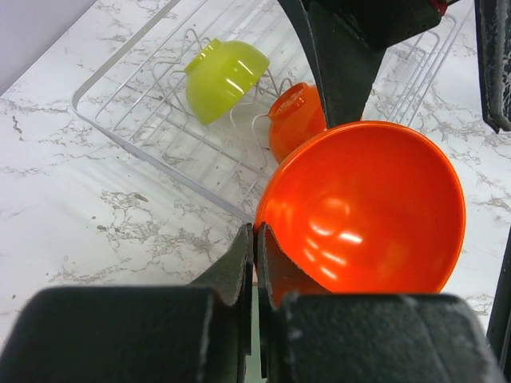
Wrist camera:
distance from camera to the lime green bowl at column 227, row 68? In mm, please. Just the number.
334
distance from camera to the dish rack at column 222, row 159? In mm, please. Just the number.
417
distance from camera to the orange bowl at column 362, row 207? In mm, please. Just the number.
184
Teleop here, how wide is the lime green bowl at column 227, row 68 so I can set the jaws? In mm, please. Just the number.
95
